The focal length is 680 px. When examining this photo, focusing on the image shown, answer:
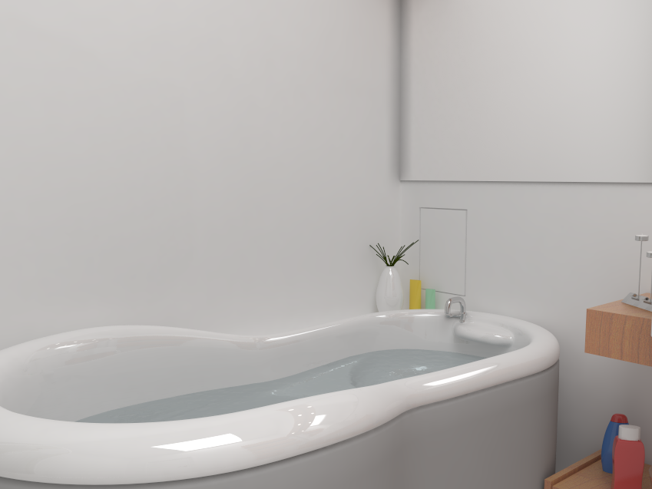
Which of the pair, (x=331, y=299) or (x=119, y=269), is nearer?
(x=119, y=269)

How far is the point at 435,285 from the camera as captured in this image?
2.72m

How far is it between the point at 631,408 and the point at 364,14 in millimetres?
1688

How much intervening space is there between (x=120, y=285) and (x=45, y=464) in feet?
3.27

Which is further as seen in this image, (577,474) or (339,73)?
(339,73)

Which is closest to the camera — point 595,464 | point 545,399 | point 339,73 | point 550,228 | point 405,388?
point 405,388

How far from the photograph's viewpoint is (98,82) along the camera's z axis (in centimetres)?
198

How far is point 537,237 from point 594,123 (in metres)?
0.42

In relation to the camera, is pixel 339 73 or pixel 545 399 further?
pixel 339 73

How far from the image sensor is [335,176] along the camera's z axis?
2.59 meters

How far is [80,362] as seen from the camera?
1.83 m

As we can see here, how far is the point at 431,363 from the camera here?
2.31m

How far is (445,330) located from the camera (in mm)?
2483

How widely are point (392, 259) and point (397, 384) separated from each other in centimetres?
112

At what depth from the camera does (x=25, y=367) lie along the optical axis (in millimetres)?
1668

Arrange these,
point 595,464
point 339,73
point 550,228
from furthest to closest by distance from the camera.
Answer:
point 339,73 → point 550,228 → point 595,464

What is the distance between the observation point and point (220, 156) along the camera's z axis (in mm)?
2260

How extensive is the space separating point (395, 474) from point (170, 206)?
110 centimetres

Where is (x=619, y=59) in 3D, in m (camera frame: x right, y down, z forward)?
(0.89, -0.56, 2.08)

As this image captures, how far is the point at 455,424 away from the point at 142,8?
58.7 inches

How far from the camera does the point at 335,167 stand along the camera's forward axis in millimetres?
2587

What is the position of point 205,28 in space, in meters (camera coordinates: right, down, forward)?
(-0.38, -0.69, 2.19)

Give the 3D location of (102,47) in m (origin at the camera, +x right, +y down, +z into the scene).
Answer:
(-0.64, -0.57, 1.98)
